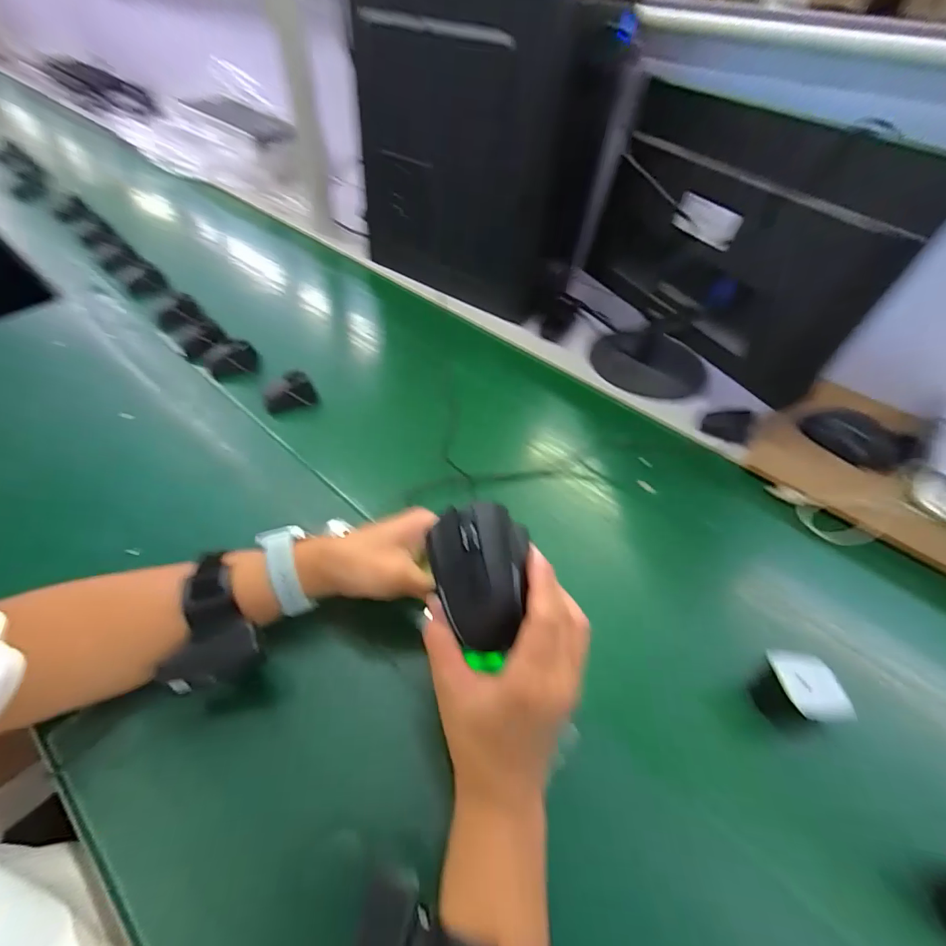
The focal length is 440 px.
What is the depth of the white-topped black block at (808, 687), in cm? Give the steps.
Edges: (747, 690), (845, 691)
Real size: about 8.3 cm
Apparent size = sqrt((845 - 747)^2 + (691 - 690)^2) = 98 px
Distance from the camera = focal length * real size / apparent size = 440 * 8.3 / 98 = 37.3 cm
